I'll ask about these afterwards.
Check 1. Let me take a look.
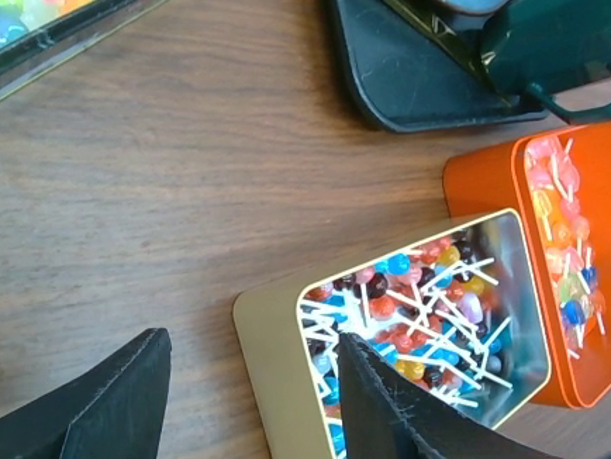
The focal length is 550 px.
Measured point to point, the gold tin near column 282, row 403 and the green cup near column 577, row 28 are 30.9 centimetres apart.
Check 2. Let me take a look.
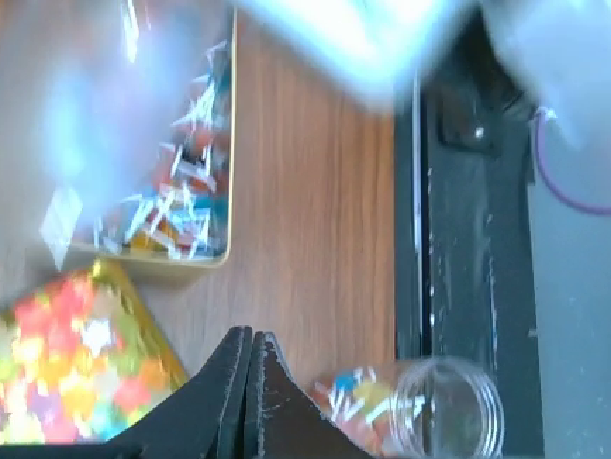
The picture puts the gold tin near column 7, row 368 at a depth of 28.6 centimetres.
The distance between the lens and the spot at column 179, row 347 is 34.5 centimetres.
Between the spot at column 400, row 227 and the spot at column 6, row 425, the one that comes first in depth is the spot at column 6, row 425.
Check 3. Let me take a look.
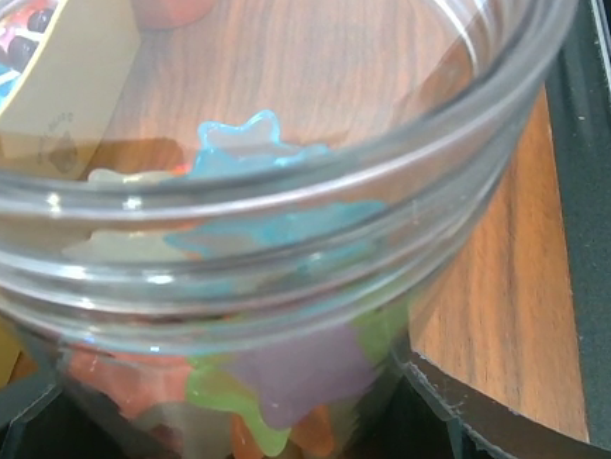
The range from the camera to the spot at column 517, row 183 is 19.2 centimetres.
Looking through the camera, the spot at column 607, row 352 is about 17.4 centimetres away.
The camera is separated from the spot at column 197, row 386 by 5.0 centimetres.
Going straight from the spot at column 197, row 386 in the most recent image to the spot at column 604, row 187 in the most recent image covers 21.0 centimetres.
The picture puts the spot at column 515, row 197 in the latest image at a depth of 18.8 centimetres.
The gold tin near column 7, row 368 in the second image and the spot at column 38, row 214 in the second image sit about 9.4 centimetres from each other.
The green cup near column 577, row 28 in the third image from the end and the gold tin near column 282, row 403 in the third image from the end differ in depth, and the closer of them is the gold tin.
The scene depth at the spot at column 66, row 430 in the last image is 9.5 centimetres.
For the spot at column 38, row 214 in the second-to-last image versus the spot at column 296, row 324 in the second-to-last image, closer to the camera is the spot at column 38, row 214 in the second-to-last image.
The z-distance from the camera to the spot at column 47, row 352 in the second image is 29.7 centimetres.
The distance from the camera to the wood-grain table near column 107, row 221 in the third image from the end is 23.2 centimetres.
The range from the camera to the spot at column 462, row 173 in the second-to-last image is 50.1 centimetres.
